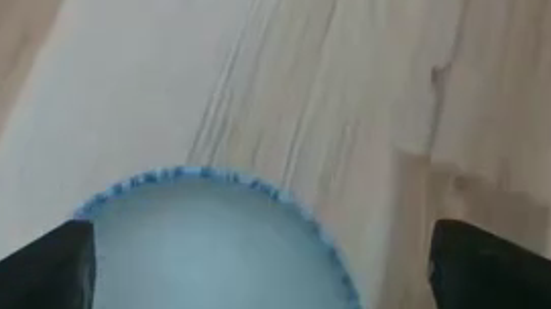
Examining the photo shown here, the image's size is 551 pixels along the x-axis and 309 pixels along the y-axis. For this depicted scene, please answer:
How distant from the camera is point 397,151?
176 mm

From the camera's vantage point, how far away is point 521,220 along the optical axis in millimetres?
177

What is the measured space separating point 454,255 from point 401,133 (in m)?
0.080

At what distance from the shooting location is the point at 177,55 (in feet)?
0.570

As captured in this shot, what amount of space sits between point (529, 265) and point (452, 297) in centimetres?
1.6

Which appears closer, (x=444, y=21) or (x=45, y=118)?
(x=45, y=118)

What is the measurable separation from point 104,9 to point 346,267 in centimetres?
9.3

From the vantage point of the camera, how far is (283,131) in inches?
6.78

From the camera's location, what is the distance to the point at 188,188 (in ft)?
0.524

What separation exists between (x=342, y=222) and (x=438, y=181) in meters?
0.028

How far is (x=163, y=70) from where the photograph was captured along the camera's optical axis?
17.2cm

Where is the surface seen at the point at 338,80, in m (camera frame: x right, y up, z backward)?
(0.016, 0.020, -0.180)

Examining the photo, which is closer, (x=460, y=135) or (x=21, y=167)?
(x=21, y=167)

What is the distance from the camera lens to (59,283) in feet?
0.278

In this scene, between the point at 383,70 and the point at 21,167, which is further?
the point at 383,70

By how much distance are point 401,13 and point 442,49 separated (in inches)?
0.60

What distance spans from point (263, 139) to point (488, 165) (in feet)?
0.198

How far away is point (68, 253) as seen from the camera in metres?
0.089

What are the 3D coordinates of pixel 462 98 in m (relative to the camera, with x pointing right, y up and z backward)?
(0.050, 0.015, -0.185)

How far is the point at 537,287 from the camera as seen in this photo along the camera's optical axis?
8.3cm

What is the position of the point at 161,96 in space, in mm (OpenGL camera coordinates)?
(-30, 15, -169)
